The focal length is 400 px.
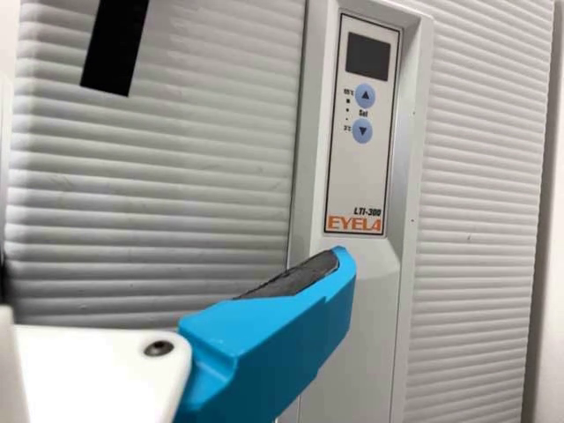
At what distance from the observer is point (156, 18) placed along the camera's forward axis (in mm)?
181

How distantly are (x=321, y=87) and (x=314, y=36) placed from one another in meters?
0.026

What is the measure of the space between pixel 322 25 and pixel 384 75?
49 millimetres

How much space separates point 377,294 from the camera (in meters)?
0.233

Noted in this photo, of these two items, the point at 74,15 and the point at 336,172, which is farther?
the point at 336,172

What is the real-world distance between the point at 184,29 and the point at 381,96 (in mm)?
115

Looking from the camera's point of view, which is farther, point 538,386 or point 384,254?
point 538,386

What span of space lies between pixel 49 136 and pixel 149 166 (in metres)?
0.041

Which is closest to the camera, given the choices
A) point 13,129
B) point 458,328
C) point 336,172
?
point 13,129

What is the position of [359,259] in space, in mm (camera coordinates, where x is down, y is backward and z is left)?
(28, -230, -45)

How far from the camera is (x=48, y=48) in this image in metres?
0.165

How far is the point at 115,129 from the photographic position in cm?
17.7

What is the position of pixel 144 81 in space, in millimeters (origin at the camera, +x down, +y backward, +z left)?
(-58, -180, 62)

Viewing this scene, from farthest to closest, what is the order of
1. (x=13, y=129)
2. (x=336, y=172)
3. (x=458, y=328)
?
(x=458, y=328) > (x=336, y=172) > (x=13, y=129)

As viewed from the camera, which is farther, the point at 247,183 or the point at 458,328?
the point at 458,328

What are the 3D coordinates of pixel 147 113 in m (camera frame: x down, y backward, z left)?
(-0.044, -0.181, 0.061)

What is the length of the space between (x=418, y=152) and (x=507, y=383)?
0.626 feet

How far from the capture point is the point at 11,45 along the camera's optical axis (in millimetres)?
174

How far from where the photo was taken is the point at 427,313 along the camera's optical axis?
0.255 metres

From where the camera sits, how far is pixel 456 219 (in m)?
0.261

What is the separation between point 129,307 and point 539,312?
0.981 feet

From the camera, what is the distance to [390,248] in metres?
0.239

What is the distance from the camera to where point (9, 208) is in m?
0.167
